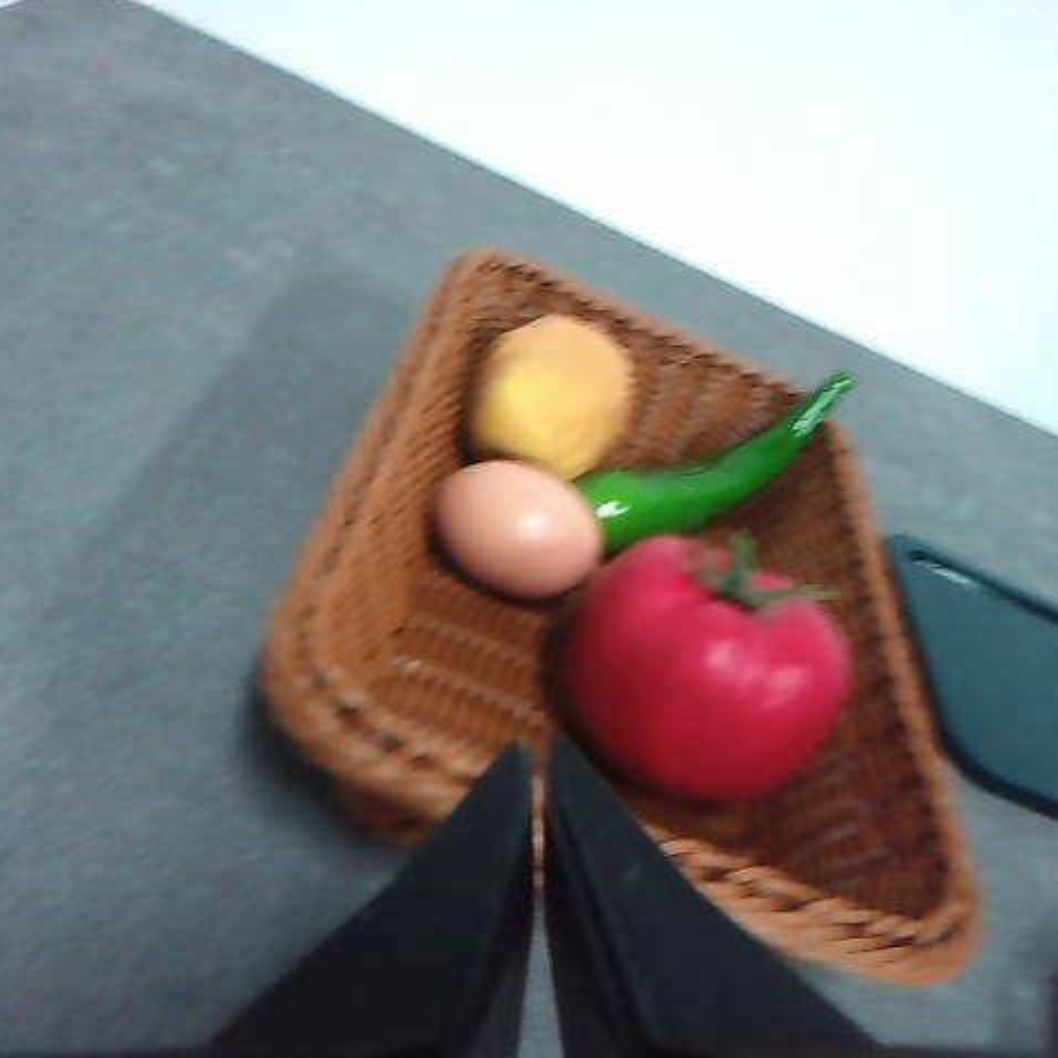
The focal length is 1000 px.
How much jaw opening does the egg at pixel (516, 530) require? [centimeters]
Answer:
about 5.7 centimeters
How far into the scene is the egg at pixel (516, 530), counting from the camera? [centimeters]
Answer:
about 33.0 centimeters
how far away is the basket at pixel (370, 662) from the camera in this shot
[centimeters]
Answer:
about 30.2 centimeters
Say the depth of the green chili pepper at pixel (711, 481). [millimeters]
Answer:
about 416 millimeters
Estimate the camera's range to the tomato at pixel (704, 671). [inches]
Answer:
about 10.7 inches
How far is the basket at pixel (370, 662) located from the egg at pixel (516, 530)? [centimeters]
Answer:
about 6.5 centimeters
